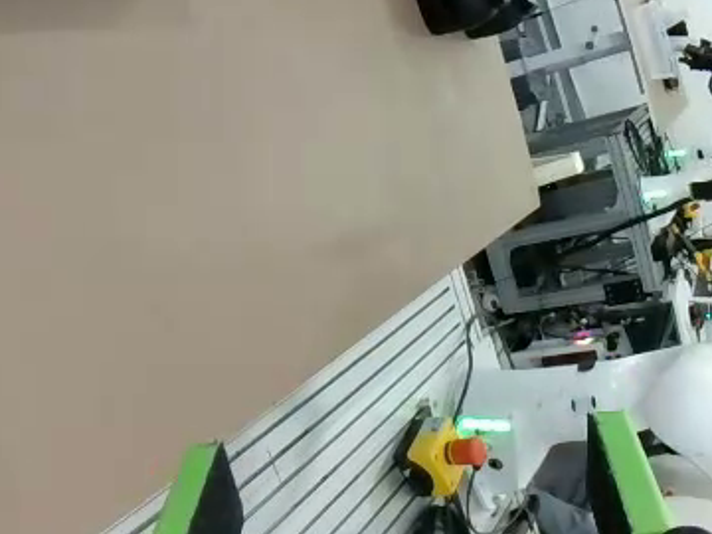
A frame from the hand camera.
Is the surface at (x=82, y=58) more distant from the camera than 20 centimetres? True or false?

true

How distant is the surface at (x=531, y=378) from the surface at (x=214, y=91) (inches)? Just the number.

25.5

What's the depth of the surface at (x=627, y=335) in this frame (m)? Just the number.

2.653

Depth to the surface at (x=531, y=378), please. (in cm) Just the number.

99.3

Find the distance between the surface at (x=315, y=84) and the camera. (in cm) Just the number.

65.3

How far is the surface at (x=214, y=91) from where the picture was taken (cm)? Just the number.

54.0

